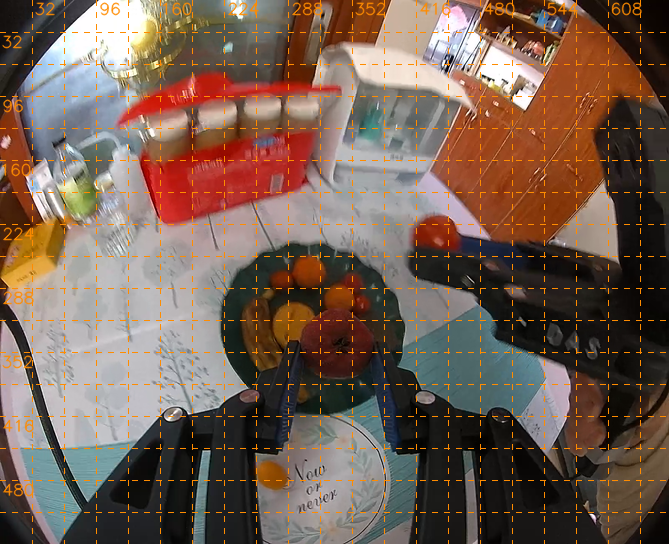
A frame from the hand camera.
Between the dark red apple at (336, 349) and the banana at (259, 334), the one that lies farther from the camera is the banana.
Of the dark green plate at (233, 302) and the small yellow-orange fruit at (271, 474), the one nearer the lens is the small yellow-orange fruit.
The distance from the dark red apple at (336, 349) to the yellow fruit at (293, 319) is 17cm.
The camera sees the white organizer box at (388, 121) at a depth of 41cm.
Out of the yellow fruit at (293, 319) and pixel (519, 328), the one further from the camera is the yellow fruit at (293, 319).
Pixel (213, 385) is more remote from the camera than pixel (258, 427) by 20cm.
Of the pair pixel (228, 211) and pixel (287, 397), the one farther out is pixel (228, 211).
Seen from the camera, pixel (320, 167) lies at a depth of 49cm.
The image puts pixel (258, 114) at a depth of 29cm.
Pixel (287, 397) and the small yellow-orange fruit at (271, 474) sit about 21cm from each other.
